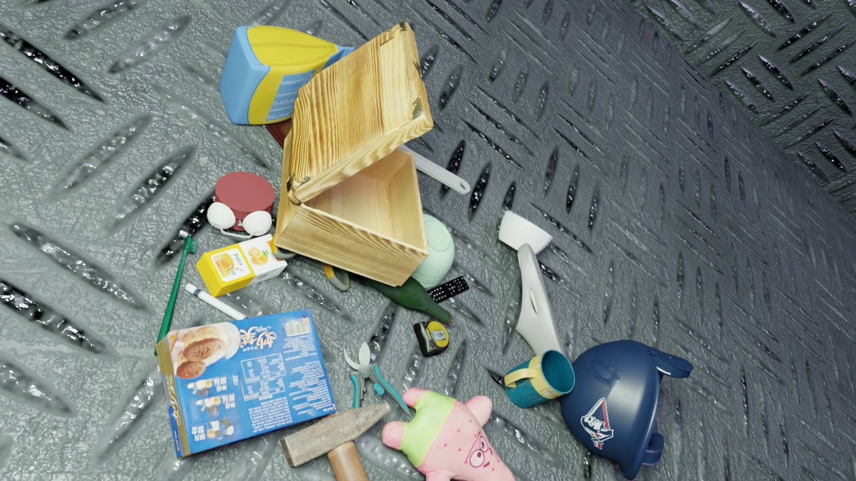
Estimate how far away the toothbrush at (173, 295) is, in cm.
87.3
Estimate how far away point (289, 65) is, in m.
1.043
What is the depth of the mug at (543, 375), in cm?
112.7
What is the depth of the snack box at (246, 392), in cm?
83.4
